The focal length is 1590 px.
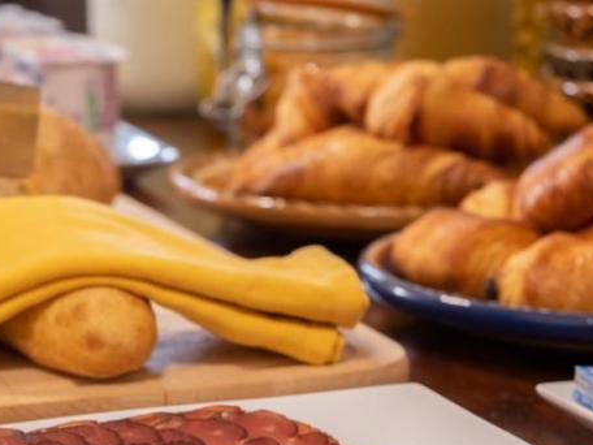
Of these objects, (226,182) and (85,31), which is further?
(85,31)

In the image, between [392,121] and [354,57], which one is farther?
[354,57]

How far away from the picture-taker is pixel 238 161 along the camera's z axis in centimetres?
142

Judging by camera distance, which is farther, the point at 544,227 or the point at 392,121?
the point at 392,121

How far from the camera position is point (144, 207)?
1.49 metres

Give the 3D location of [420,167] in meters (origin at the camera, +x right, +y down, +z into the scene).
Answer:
(0.10, -0.04, 1.32)

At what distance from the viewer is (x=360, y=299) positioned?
0.97m

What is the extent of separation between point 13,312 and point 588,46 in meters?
0.83

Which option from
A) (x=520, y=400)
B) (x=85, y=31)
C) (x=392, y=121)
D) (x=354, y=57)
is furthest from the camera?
(x=85, y=31)

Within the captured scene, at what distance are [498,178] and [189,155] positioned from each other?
0.50 m

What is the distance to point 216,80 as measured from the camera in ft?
6.89

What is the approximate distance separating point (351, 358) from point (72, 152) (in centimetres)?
44

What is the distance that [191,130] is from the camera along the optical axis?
6.94 ft

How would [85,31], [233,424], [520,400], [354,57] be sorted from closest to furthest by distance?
[233,424], [520,400], [354,57], [85,31]

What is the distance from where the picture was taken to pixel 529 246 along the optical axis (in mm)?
1077

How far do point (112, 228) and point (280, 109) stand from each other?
49cm

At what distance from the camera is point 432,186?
1.32m

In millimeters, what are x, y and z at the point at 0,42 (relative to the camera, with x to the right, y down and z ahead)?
(-342, -209, 1842)

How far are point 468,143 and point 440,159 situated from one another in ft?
0.15

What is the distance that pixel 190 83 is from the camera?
2.27 meters

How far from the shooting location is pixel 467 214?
1128 mm

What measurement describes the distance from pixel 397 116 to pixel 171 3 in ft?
3.09

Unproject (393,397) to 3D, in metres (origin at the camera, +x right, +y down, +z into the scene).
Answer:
(0.05, 0.10, 0.91)
